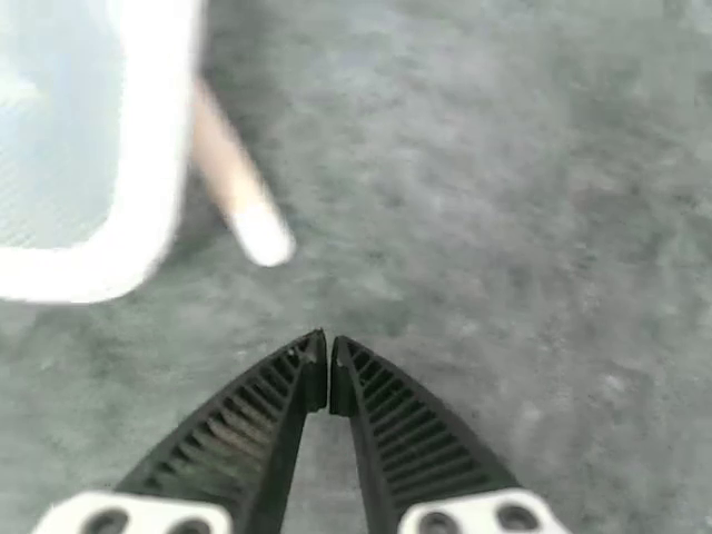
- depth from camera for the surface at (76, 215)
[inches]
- About 5.4 in.
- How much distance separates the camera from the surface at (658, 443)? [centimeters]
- About 13.4 cm.
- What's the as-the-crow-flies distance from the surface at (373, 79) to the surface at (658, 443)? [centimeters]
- About 12.5 cm.
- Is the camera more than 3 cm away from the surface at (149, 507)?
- Yep.
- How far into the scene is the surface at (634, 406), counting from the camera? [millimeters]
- About 135 mm.
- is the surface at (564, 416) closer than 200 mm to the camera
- Yep.
